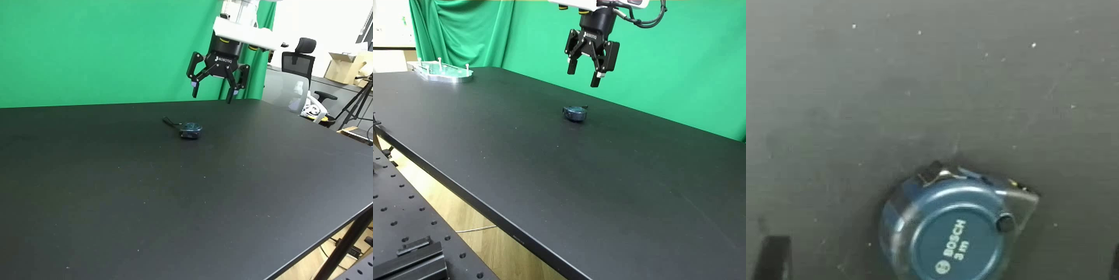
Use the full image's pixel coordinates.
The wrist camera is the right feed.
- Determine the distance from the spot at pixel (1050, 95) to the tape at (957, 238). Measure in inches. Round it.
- 3 inches
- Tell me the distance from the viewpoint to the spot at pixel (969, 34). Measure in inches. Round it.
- 11 inches
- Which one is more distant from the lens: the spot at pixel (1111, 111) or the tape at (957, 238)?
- The spot at pixel (1111, 111)
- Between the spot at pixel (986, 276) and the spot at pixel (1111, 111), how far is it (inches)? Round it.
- 4 inches
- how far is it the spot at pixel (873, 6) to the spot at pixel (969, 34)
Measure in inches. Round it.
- 2 inches
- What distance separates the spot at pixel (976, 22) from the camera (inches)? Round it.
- 11 inches
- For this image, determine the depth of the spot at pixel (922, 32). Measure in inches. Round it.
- 11 inches
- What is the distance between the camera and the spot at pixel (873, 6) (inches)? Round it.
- 10 inches
